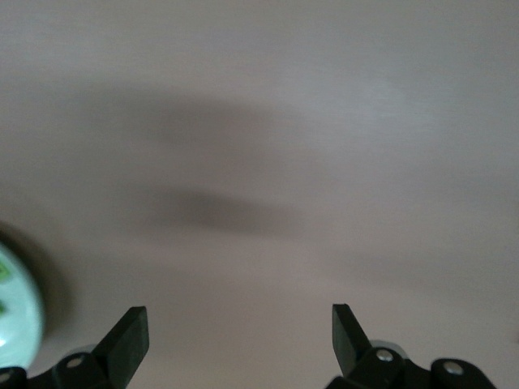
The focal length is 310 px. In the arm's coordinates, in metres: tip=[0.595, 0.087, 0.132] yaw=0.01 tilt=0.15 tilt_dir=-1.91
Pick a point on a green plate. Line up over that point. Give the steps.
Green plate: pixel (12, 317)
Where the gripper would land: (255, 222)
Error right in the picture ≈ -0.253 m
Error up in the picture ≈ -0.101 m
Picture right, in the arm's axes = (cos(yaw), sin(yaw)) = (cos(0.01), sin(0.01)) = (1.000, 0.010)
Picture up, in the arm's axes = (-sin(yaw), cos(yaw)) = (-0.010, 1.000)
Move = error right × picture right + error up × picture up = -0.253 × (1.000, 0.010) + (-0.101) × (-0.010, 1.000) = (-0.252, -0.104) m
Target = tip + move = (0.595, 0.087) + (-0.252, -0.104) = (0.343, -0.017) m
Distance to move = √((-0.252)² + (-0.104)²) = 0.273 m
Lined up before moving (within 0.02 m)? 0.273 ≥ 0.02, so no
